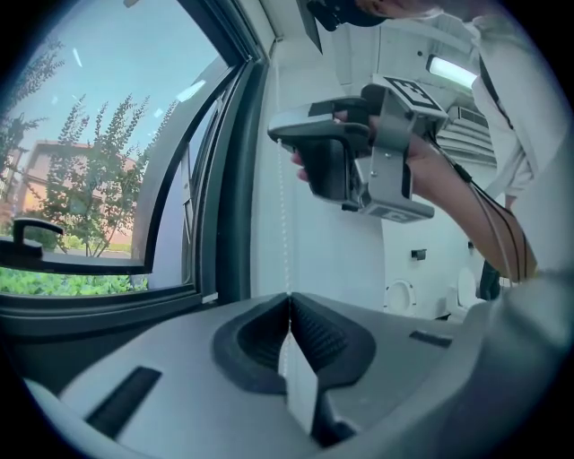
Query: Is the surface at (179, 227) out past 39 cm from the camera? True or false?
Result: false
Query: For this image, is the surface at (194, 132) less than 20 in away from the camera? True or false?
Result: true
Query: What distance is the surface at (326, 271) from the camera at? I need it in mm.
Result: 207 mm
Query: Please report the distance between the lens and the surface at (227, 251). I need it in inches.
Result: 8.9 in
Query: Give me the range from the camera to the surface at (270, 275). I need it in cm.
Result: 23.4 cm
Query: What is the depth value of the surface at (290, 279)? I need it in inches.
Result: 8.8 in
